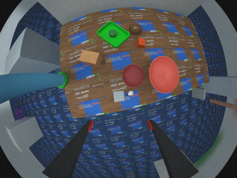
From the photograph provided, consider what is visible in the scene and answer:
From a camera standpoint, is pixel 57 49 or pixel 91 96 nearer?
pixel 91 96

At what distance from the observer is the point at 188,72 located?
1.260 ft

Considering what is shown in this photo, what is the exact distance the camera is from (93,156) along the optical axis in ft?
3.764

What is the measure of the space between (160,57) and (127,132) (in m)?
1.101

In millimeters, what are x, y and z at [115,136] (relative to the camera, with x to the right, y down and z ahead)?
(-42, 712, 1097)

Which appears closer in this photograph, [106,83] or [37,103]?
[106,83]

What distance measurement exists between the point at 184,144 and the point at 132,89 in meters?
2.219

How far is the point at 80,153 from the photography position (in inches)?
44.97

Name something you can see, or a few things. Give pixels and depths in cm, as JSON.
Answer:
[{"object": "block", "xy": [141, 43], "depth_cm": 32.7}, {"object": "box", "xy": [90, 58], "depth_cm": 30.2}, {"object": "cylinder", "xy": [112, 33], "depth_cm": 33.4}, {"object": "tile", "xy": [119, 96], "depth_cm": 38.6}, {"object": "bulb", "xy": [130, 93], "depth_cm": 36.9}, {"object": "bowl", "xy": [133, 75], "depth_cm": 37.8}]

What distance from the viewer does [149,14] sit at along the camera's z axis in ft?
1.126

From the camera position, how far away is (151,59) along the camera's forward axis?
375 mm

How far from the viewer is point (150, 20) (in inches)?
13.76

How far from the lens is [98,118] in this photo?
106.4 centimetres

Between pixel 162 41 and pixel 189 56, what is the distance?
9.47 inches

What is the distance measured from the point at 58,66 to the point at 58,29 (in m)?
0.764

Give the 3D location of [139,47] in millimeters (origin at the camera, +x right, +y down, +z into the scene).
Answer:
(102, -206, 359)

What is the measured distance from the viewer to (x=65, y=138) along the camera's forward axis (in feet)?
3.623

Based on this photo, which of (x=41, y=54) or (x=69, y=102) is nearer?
(x=69, y=102)
